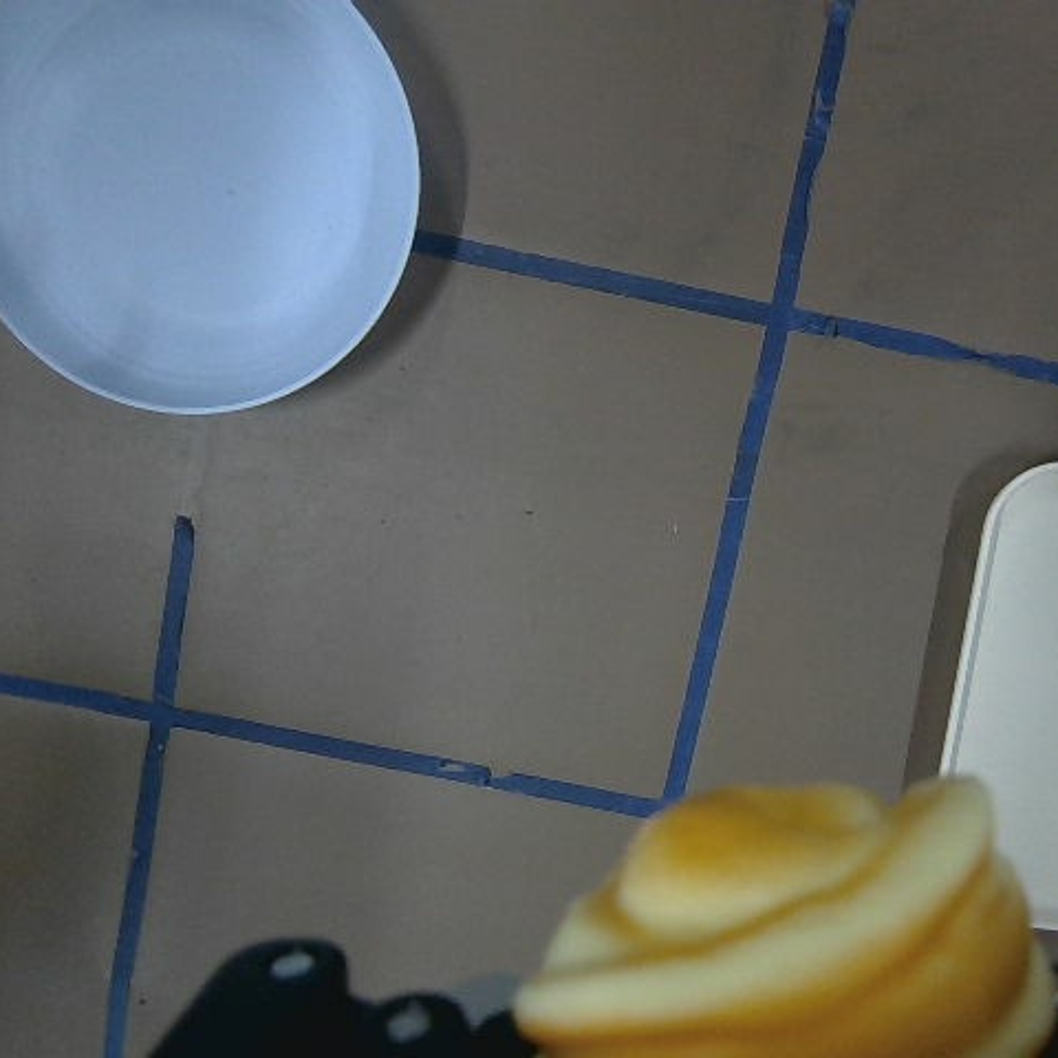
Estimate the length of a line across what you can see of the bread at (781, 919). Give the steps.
Physical size ≈ 5.8 cm
Edge pixels: (565, 919), (1028, 919)
Size in the image = 1028 − 565 = 463 px
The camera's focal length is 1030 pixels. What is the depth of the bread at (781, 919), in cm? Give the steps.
Distance = focal length × physical size ÷ size in the image = 1030 × 5.8 ÷ 463 = 12.9 cm
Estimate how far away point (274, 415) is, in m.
0.464
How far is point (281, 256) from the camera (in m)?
0.451
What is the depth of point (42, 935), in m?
0.500
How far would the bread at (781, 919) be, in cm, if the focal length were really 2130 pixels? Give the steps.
Distance = focal length × physical size ÷ size in the image = 2130 × 5.8 ÷ 463 = 26.7 cm
